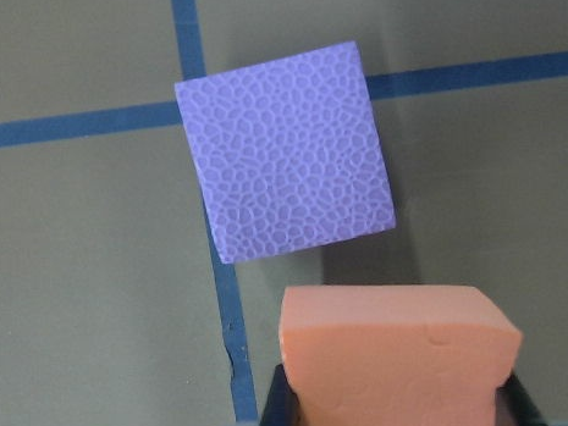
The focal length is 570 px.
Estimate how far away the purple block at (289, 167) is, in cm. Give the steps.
Actual span ≈ 5.8 cm
Edges: (264, 63), (309, 247)
Span in pixels = √((309 - 264)² + (247 - 63)²) = 189 px
Distance from the camera = focal length × actual span / span in pixels = 570 × 5.8 / 189 = 17.5 cm
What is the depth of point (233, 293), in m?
0.25
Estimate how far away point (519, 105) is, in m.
0.24
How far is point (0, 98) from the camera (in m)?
0.24
